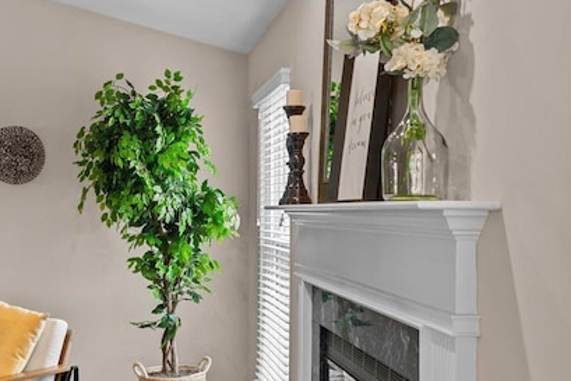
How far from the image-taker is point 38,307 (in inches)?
209

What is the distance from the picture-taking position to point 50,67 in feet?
17.5

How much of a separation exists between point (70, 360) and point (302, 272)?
2546 millimetres

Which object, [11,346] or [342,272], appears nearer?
[342,272]

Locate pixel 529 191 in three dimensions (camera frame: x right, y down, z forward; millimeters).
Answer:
(480, 3, 1644)

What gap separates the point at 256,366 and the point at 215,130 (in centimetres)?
159

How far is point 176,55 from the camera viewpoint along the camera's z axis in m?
5.49

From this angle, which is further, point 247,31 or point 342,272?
point 247,31

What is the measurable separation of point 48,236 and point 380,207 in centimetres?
372

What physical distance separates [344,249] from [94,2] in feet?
10.3

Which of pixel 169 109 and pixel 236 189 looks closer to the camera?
pixel 169 109

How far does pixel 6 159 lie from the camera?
17.1ft

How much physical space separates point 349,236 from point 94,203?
10.2ft

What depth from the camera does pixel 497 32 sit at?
1.79 metres

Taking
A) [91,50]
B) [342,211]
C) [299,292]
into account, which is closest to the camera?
[342,211]

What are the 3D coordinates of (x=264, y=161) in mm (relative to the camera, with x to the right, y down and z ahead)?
(-130, -179, 5021)

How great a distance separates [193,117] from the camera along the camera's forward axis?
4.72 meters

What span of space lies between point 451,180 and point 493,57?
0.35 metres

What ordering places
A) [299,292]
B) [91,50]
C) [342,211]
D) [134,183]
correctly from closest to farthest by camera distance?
[342,211], [299,292], [134,183], [91,50]

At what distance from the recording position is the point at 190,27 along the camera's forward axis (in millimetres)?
5168

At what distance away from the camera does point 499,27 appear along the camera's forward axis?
1.78m

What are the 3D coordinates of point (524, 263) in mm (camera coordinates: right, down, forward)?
(473, 145, 1656)

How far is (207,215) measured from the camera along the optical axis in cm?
473
